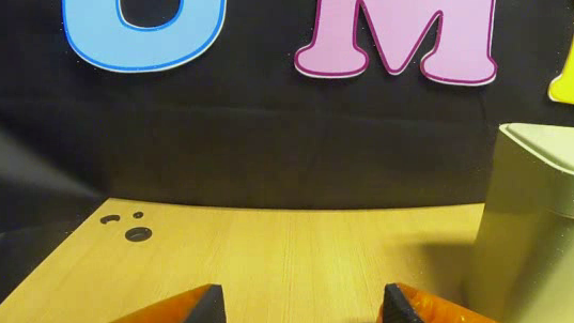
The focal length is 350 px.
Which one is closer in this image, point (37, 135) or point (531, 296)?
point (531, 296)

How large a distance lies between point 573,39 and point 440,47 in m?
0.322

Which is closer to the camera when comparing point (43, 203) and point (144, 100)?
point (144, 100)

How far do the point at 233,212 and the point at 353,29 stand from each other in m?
0.458

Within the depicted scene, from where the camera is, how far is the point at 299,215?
0.685 meters

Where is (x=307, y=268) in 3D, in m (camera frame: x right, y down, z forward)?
(0.032, 0.199, 0.533)

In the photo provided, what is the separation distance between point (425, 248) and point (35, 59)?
0.822 m

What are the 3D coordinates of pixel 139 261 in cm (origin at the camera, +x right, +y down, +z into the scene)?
(-25.1, 19.7, 52.5)

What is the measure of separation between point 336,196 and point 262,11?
0.411 metres

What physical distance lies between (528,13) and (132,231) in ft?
2.883

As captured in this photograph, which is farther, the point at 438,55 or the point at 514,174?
the point at 438,55

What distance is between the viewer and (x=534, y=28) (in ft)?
1.512

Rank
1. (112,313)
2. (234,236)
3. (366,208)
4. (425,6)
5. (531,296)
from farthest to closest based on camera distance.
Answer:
(366,208), (234,236), (425,6), (112,313), (531,296)

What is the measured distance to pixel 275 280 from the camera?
50.4cm

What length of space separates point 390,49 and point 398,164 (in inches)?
9.60

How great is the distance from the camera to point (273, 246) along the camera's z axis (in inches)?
23.13

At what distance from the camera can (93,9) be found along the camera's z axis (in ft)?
1.448

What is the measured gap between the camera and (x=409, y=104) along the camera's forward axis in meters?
0.552

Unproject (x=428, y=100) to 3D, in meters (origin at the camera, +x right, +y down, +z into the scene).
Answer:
(0.244, -0.118, 0.546)

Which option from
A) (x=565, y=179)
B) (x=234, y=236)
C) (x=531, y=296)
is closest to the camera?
(x=565, y=179)

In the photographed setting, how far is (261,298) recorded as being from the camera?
465 mm

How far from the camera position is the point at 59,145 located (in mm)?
585

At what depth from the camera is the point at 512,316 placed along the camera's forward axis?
1.015 ft
